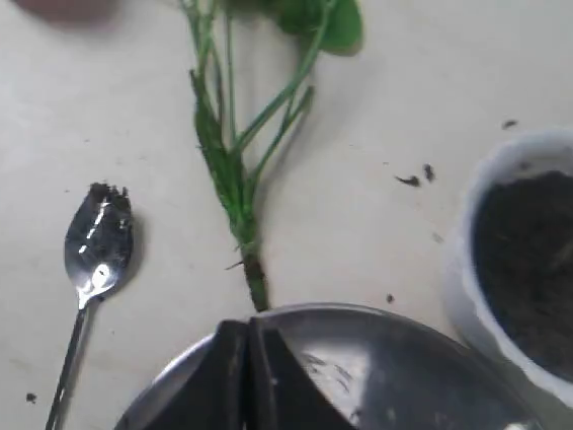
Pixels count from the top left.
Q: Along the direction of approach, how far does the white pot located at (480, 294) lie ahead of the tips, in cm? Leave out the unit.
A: 8.8
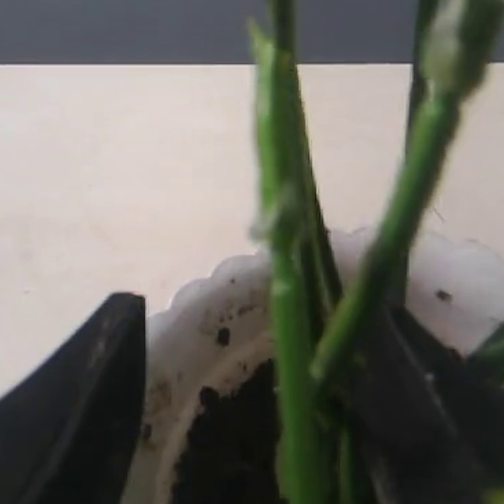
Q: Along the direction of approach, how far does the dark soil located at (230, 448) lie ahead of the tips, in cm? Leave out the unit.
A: 3.7
